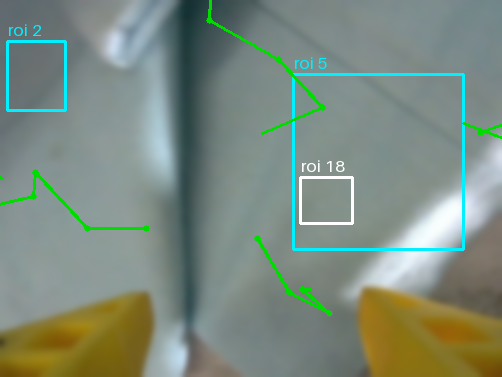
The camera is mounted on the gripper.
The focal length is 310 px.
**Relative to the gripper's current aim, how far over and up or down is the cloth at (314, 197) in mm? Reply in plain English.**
Correction is 30 mm to the right and 4 mm up.

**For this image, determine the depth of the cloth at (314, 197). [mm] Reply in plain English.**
Roughly 150 mm.

